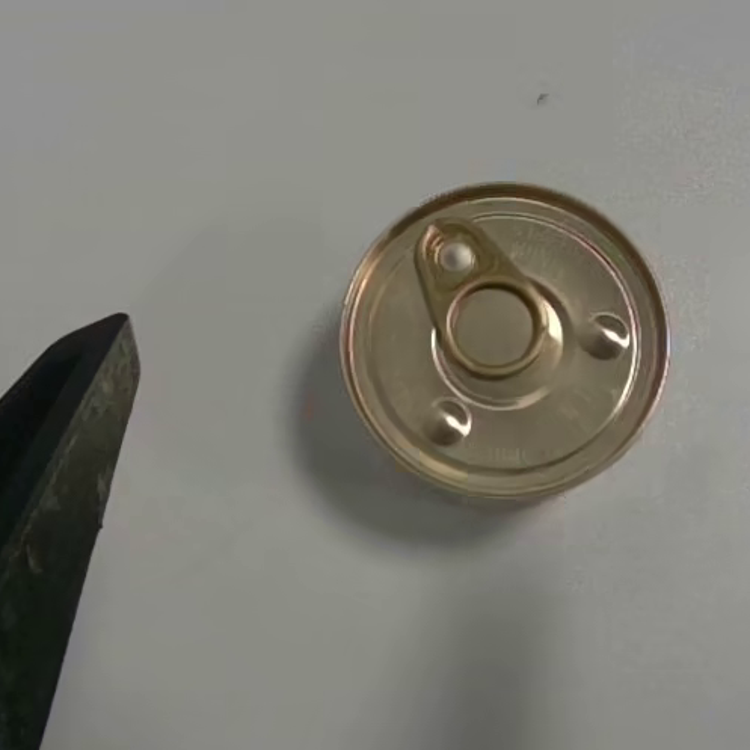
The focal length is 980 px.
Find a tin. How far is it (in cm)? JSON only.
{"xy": [503, 320], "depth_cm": 19.9}
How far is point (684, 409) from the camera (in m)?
0.225
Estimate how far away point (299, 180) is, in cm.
24.6
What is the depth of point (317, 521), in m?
0.226
